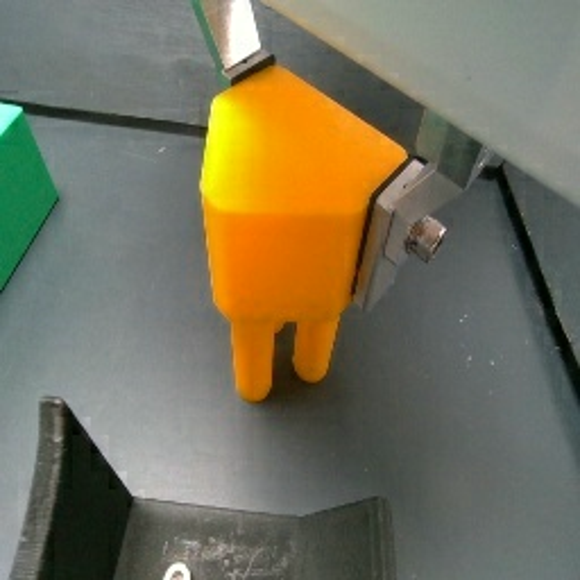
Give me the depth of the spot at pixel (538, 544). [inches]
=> around 6.1 in
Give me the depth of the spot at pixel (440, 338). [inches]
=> around 8.0 in
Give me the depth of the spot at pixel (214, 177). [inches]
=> around 4.2 in
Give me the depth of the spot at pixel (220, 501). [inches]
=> around 6.1 in
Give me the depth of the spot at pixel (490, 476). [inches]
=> around 6.6 in
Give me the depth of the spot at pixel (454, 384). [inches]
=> around 7.5 in
